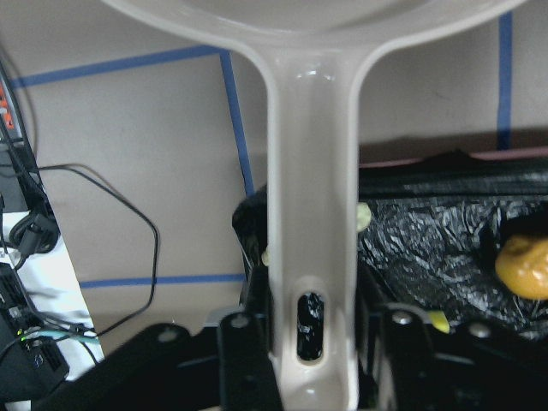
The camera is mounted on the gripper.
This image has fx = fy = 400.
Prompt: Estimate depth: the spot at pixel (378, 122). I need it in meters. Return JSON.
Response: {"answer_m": 0.391}

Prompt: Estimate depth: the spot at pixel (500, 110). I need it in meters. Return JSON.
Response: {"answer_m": 0.370}

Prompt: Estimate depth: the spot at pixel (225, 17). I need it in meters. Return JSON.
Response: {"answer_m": 0.166}

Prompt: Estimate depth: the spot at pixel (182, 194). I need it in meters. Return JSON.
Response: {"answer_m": 0.460}

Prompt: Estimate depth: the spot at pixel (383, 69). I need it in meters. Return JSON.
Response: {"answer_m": 0.371}

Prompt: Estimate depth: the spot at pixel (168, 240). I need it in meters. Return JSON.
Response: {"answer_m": 0.488}

